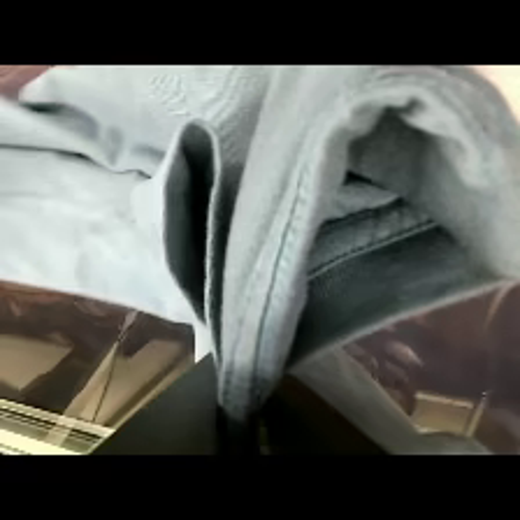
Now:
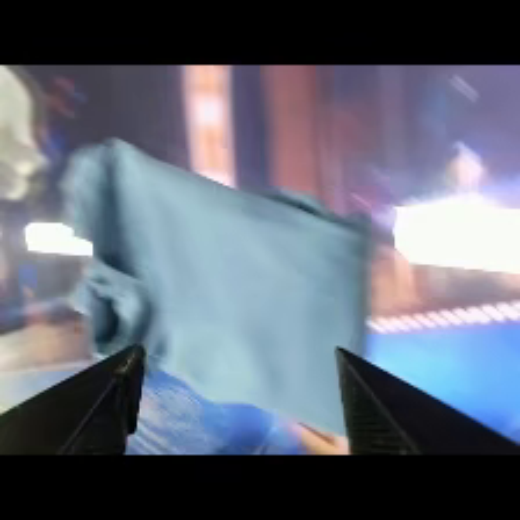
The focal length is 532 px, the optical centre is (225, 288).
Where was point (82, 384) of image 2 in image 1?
on the gripper
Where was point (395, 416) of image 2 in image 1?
on the gripper
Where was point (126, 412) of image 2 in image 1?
on the gripper
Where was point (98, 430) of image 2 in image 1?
on the gripper
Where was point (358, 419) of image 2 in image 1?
on the gripper
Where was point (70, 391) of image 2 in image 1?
on the gripper
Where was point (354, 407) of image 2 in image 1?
on the gripper
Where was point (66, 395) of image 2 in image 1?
on the gripper
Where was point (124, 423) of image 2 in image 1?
on the gripper
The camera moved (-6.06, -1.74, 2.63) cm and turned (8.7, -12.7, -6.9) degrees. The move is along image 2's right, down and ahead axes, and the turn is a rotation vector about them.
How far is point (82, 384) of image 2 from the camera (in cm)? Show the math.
In image 1: it moves with the camera, so can't triangulate
Depth by eye: about 13.0 cm
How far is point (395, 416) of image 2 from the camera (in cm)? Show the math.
In image 1: it moves with the camera, so can't triangulate
Depth by eye: about 11.9 cm
